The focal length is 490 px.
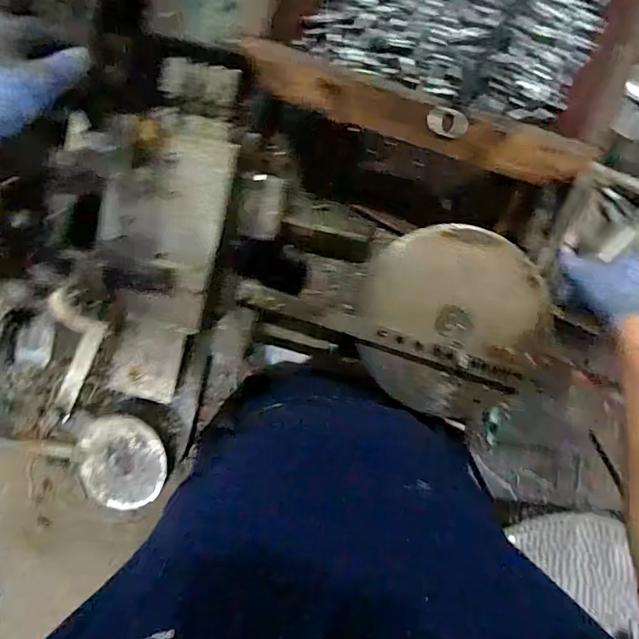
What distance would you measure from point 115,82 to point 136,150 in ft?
0.890

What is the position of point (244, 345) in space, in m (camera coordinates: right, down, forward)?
(-0.080, 0.028, 0.530)

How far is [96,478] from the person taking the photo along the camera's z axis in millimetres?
524

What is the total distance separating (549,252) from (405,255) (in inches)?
8.21

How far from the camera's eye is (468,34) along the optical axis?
521mm

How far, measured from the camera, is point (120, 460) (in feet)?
1.720

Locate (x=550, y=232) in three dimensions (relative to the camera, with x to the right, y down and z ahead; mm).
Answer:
(274, -103, 582)

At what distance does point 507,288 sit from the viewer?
476 millimetres

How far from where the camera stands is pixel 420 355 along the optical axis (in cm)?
49.6

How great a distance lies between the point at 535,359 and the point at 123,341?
413mm

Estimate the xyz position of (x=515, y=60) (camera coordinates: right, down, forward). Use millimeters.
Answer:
(211, -278, 524)

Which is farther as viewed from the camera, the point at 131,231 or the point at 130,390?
the point at 130,390

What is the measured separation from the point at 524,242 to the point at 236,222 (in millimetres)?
351

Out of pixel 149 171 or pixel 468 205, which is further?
pixel 468 205

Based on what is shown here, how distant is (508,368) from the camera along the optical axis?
1.583 ft

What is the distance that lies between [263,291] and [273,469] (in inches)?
6.88

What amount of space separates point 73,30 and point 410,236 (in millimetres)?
458

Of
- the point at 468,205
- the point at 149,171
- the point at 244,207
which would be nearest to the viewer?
the point at 149,171

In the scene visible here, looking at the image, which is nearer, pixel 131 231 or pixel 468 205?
pixel 131 231

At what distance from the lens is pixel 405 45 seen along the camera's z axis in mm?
542

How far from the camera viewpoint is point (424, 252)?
0.486m

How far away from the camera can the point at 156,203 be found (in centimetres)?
45.7

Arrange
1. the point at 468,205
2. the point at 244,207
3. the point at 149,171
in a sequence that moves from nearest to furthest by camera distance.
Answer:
the point at 149,171, the point at 244,207, the point at 468,205
